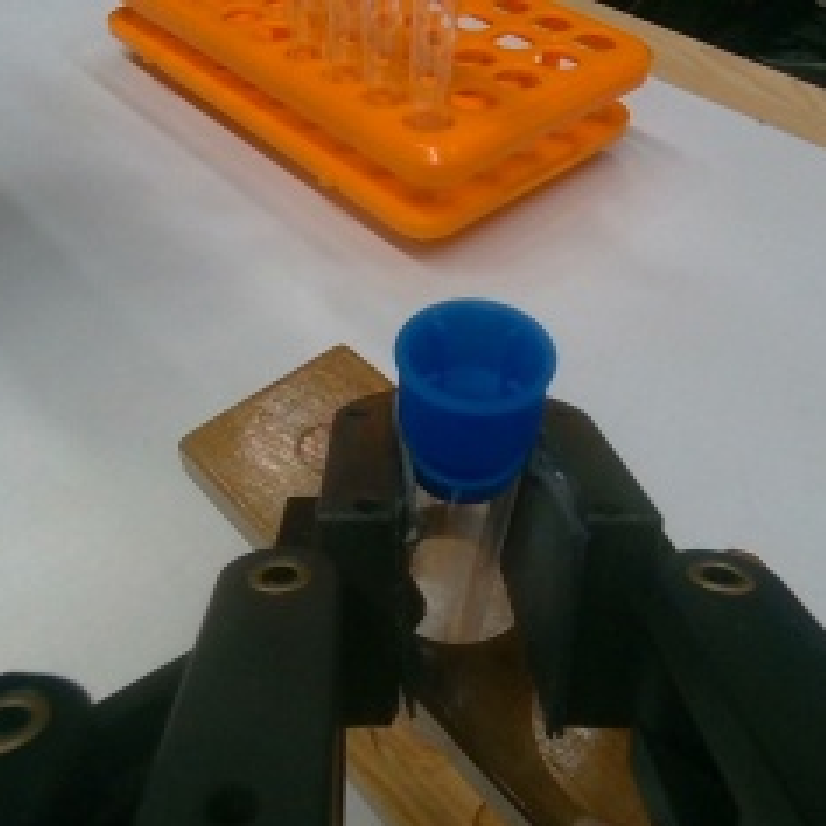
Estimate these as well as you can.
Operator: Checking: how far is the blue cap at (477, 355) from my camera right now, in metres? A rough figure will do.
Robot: 0.08
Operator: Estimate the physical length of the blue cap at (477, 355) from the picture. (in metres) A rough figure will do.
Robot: 0.02
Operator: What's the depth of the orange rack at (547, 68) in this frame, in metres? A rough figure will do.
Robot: 0.29
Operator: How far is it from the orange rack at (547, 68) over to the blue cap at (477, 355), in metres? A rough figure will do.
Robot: 0.26
